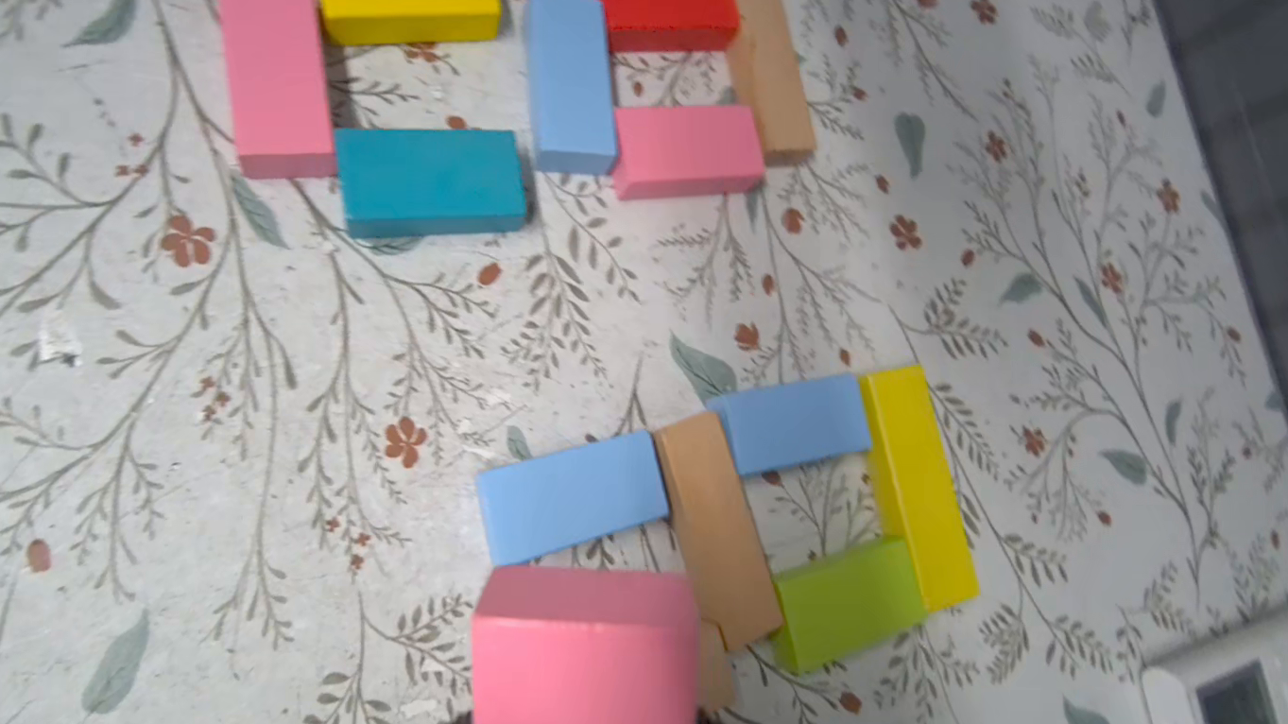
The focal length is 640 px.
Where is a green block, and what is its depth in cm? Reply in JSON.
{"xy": [848, 597], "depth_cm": 23.4}
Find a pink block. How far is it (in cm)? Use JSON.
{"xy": [583, 640], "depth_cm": 7.7}
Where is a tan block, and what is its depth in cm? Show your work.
Location: (709, 510)
Edges: (680, 544), (753, 520)
Span in the image = √((753 - 680)² + (544 - 520)²) = 77 px
Physical span ≈ 2.8 cm
Distance from the camera = focal length × physical span / span in the image = 640 × 2.8 / 77 = 23.3 cm
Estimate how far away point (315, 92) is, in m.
0.205
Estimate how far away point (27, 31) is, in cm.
19.5
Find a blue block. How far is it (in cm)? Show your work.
Location: (564, 498)
Edges: (483, 522), (659, 476)
Span in the image = √((659 - 483)² + (522 - 476)²) = 182 px
Physical span ≈ 6.1 cm
Distance from the camera = focal length × physical span / span in the image = 640 × 6.1 / 182 = 21.5 cm
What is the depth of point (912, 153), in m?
0.302
